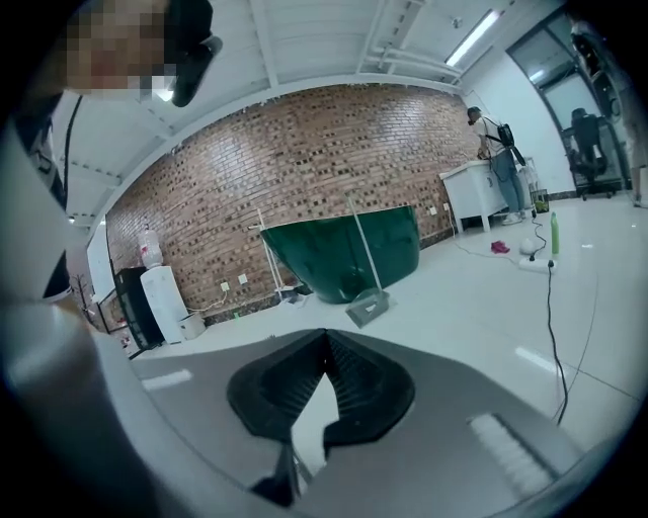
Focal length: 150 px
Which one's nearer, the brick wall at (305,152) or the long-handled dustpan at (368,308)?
the long-handled dustpan
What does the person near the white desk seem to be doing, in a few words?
Standing beside the desk
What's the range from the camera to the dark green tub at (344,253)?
0.93 metres
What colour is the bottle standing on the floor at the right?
The bottle on the floor at the right is green.
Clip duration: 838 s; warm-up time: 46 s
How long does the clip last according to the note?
The clip lasts 838 s.
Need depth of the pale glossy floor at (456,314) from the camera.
0.52 metres
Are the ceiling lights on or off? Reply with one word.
On
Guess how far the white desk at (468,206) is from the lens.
1.43 metres
